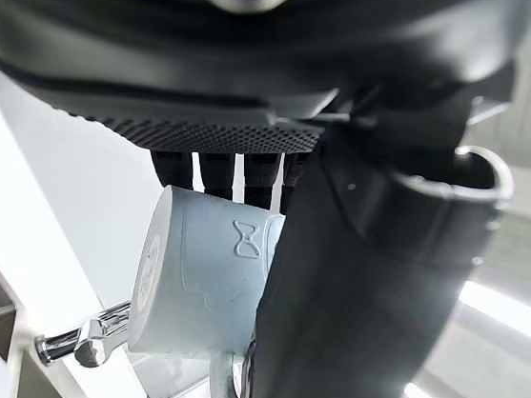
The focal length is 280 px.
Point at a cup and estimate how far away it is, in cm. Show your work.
Location: (198, 280)
Edges: (181, 354), (222, 199)
Size in the image = √((222 - 181)² + (354 - 199)²) = 160 px
True size ≈ 6.1 cm
Distance from the camera = focal length × true size / size in the image = 280 × 6.1 / 160 = 10.7 cm
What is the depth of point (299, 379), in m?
0.061
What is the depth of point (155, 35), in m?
0.042
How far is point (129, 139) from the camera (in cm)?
8.1
